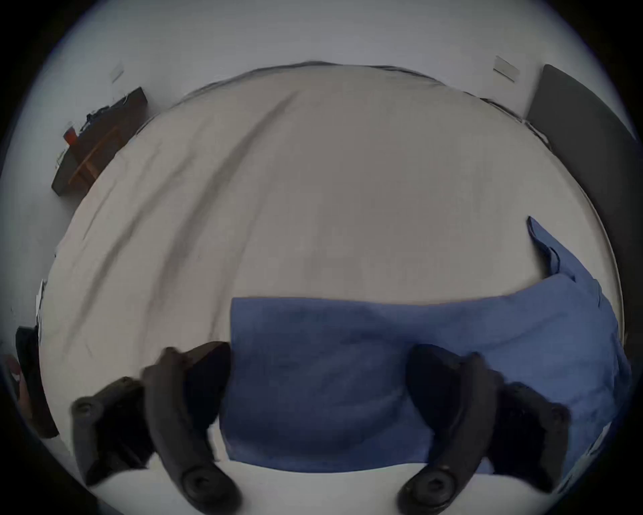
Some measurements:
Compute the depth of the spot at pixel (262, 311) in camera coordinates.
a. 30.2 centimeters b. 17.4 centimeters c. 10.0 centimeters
c.
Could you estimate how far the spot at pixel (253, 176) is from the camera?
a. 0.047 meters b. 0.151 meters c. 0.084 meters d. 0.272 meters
b.
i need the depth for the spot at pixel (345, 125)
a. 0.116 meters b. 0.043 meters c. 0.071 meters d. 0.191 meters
d.
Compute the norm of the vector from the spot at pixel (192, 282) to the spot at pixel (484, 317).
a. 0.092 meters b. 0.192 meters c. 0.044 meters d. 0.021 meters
b.
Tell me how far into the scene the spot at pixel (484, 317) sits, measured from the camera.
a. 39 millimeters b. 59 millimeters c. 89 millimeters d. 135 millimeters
c.
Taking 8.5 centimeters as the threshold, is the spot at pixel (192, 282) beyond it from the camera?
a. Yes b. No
a.
